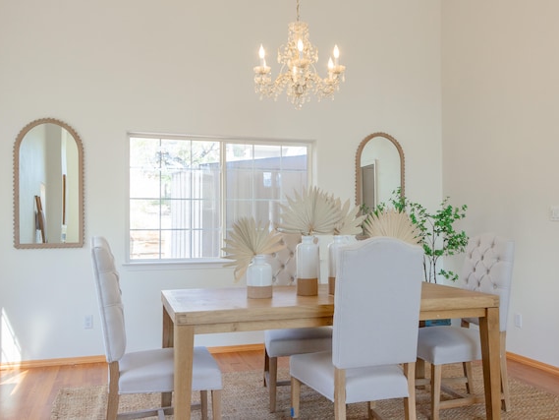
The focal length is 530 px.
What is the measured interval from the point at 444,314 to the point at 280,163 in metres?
2.61

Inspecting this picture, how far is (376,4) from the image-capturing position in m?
5.14

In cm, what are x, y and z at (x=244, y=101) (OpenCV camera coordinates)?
(-31, -96, 472)

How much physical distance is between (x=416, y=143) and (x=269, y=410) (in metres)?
3.13

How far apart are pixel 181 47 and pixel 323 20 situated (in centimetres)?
137

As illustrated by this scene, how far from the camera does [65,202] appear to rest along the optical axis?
14.1ft

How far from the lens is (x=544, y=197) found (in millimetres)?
4069

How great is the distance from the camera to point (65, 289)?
14.0ft

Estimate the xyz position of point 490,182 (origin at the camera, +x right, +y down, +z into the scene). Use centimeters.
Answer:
(186, -24, 465)

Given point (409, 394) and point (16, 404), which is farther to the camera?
point (16, 404)

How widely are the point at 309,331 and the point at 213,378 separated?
938mm

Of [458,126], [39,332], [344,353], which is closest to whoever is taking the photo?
[344,353]

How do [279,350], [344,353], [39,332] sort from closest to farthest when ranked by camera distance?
[344,353], [279,350], [39,332]

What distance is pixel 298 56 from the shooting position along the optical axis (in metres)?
3.28

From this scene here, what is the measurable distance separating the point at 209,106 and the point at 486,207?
8.54 ft

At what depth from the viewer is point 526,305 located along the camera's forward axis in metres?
4.26

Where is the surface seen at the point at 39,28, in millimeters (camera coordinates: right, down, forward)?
(-1911, -1449, 4254)

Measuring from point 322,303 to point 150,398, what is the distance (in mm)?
1522

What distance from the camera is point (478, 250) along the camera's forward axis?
3391 millimetres

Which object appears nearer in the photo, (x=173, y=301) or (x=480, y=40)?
(x=173, y=301)

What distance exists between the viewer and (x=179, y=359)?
231 centimetres

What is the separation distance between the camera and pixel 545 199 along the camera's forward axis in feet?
13.3
